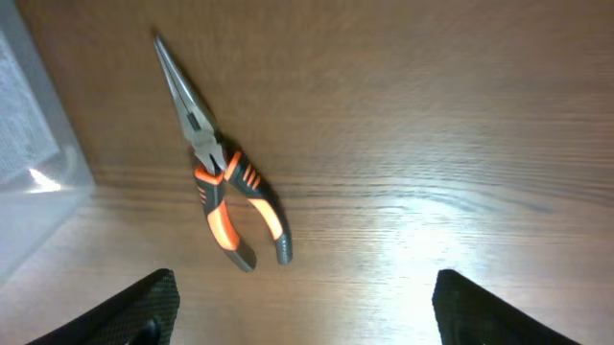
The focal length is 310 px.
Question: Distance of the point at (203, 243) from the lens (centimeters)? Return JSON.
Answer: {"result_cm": 24.2}

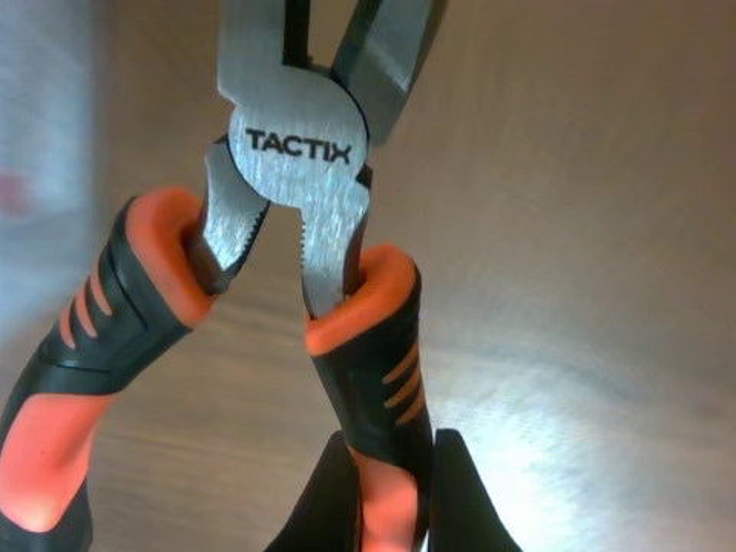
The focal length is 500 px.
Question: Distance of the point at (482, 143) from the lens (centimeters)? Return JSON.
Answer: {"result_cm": 22.0}

